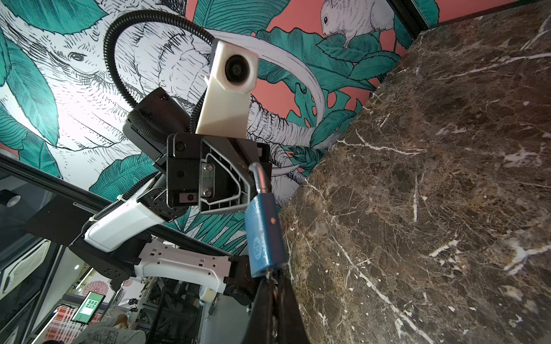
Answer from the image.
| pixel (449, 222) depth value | 28.0 centimetres |
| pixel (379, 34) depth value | 57.9 centimetres |
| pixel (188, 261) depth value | 43.8 centimetres |
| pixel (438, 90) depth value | 40.1 centimetres |
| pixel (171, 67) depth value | 54.3 centimetres |
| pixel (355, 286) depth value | 34.8 centimetres |
